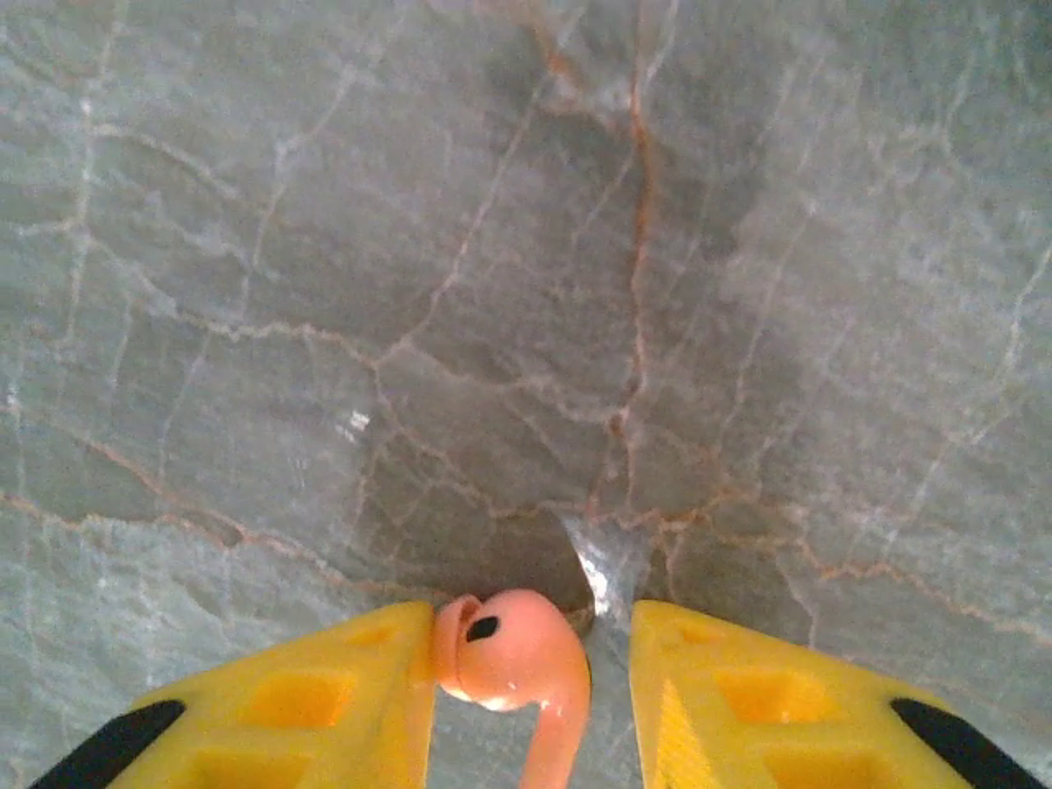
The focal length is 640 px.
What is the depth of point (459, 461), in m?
0.09
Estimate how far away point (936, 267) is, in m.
0.07
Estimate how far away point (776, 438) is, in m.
0.08
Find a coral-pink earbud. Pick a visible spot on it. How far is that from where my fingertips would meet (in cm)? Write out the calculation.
Where the fingertips would meet: at (535, 630), depth ≈ 9.3 cm
Coral-pink earbud: at (510, 653), depth ≈ 8.4 cm
Forward = object depth - fingertip depth = 8.4 - 9.3 = -0.9 cm
Right of the fingertips ≈ -0.3 cm
Down from the fingertips ≈ 0.0 cm
Total distance = √(forward² + right² + down²) = √((-0.9)² + (-0.3)² + 0.0²) = 0.9 cm
